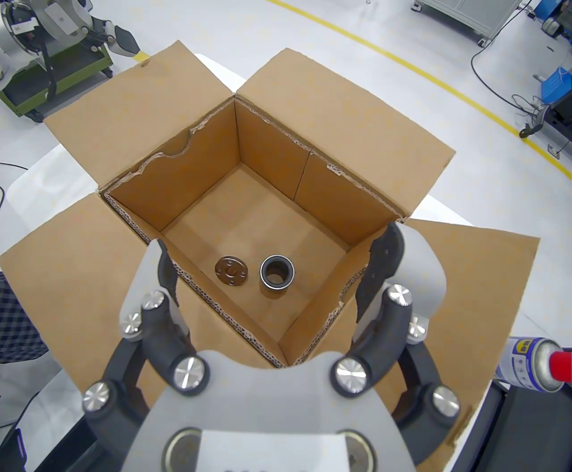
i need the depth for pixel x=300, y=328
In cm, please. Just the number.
29.2
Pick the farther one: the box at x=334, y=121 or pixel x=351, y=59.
pixel x=351, y=59
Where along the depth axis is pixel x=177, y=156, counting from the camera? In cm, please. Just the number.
30.7
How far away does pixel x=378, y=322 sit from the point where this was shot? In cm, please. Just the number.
7.1
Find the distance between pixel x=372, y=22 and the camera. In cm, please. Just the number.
201.7
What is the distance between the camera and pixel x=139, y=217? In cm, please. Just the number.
31.9
